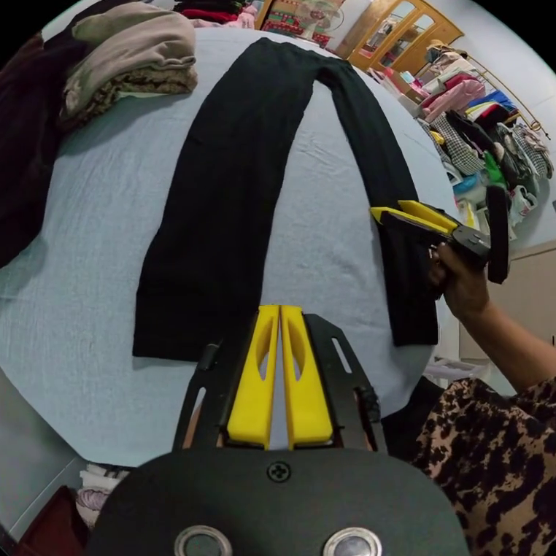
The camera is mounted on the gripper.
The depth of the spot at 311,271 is 0.264 m.
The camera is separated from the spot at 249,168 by 0.270 m.
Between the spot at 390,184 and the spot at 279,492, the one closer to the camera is the spot at 279,492.
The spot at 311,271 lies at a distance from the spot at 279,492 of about 0.243 m.
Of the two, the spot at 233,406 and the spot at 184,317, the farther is the spot at 184,317.
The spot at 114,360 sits 0.167 m from the camera.
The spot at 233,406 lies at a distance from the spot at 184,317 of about 0.160 m.
